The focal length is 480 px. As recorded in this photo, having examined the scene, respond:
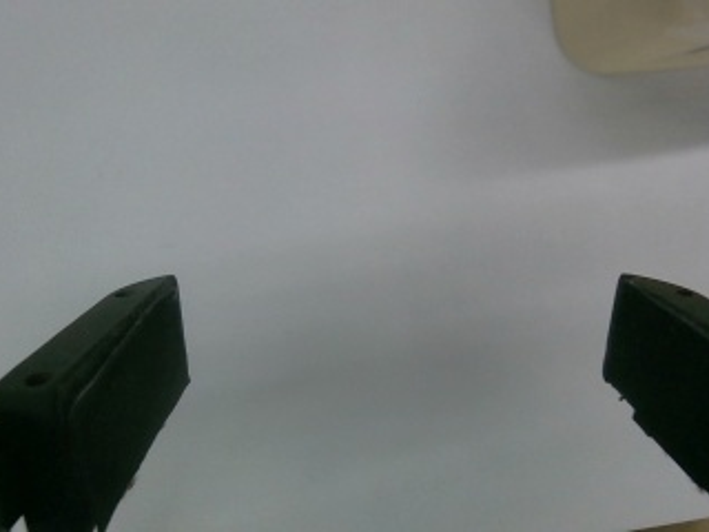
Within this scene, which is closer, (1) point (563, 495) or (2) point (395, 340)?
(2) point (395, 340)

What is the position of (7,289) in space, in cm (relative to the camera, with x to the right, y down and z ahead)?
(-15.3, 1.0, 20.9)

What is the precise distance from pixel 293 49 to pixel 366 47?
0.03m

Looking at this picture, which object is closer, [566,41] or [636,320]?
[636,320]

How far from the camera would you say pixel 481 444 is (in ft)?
0.84

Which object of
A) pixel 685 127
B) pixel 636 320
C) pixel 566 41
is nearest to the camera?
pixel 636 320

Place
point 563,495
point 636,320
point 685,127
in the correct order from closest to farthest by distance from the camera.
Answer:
point 636,320
point 685,127
point 563,495

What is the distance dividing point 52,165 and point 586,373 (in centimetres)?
27.9

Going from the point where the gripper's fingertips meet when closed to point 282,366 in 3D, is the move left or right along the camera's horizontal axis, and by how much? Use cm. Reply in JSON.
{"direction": "left", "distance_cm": 4.3}

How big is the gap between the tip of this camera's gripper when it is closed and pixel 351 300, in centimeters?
12.0

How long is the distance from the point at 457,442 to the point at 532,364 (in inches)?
2.24

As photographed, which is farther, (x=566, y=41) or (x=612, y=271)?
(x=612, y=271)

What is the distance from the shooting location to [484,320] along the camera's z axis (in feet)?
0.80

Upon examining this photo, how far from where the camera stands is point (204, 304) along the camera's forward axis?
22.3 cm

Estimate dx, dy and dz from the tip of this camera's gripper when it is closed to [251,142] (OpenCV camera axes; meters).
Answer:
(-0.054, -0.062, 0.100)

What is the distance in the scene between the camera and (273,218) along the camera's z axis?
221mm

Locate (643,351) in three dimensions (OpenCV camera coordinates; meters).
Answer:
(0.051, 0.015, 0.085)

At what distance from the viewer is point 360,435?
246 millimetres

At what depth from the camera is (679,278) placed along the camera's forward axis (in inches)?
10.13

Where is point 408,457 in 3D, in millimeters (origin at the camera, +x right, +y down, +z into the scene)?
(28, 101, 252)

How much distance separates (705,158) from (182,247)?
0.865 feet

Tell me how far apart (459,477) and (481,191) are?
15.2 cm

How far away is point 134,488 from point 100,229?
0.418 ft

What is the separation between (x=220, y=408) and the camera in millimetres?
233

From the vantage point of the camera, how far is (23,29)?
0.635 feet

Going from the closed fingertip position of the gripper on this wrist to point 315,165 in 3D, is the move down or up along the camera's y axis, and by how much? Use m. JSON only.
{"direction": "up", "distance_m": 0.054}

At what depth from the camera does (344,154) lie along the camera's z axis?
221 millimetres
